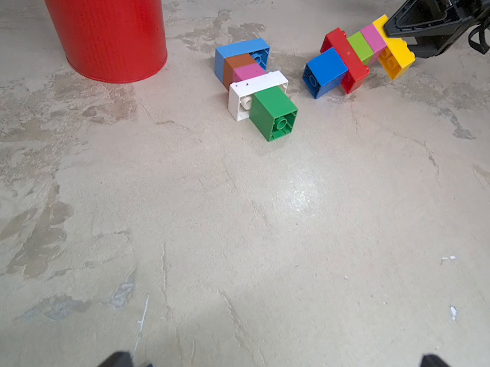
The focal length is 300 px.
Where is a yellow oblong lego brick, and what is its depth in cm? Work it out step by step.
Pixel: (397, 58)
Endpoints: (372, 22), (405, 71)
Apparent span = sqrt((405 - 372)**2 + (71 - 22)**2) = 59 px
Physical span ~ 6.8 cm
Depth = focal length * physical span / apparent span = 300 * 6.8 / 59 = 34.6 cm
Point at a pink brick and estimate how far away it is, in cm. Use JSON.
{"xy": [370, 34], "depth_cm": 35.9}
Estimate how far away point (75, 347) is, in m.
0.189
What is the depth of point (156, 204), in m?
0.251
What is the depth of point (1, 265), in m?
0.206
